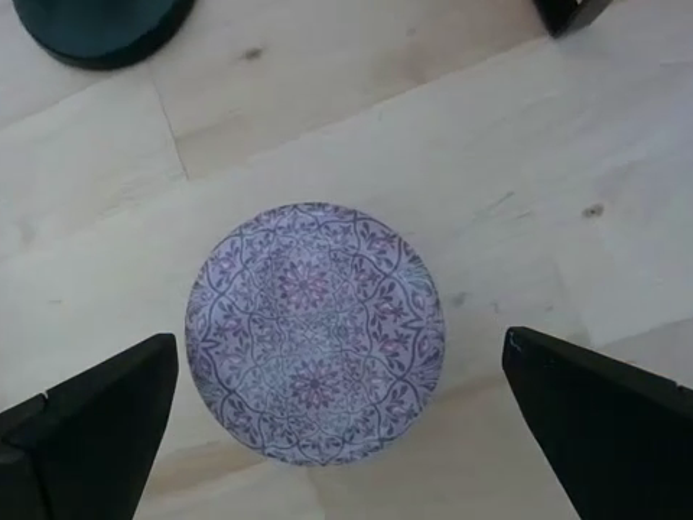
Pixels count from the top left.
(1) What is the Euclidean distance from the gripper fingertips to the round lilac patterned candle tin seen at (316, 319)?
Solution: 0.008 metres
